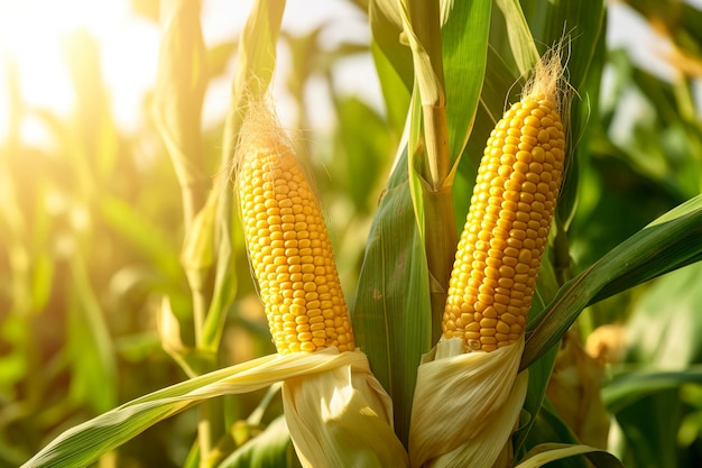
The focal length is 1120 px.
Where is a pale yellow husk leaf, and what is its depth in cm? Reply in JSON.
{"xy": [325, 407], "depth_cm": 62.1}
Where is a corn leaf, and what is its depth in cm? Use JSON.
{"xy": [394, 297], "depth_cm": 66.7}
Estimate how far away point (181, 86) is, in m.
0.829
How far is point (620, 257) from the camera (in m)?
0.617
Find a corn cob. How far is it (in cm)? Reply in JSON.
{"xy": [508, 222], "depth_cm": 59.3}
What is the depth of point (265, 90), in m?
0.711
